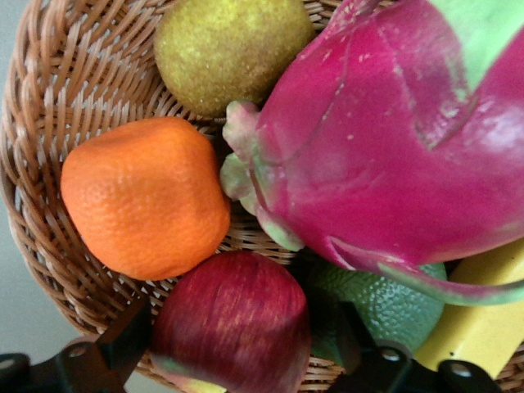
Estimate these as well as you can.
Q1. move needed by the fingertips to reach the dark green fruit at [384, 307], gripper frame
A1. right by 6.5 centimetres, up by 1.5 centimetres, back by 1.8 centimetres

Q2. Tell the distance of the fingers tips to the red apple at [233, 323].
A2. 4.5 centimetres

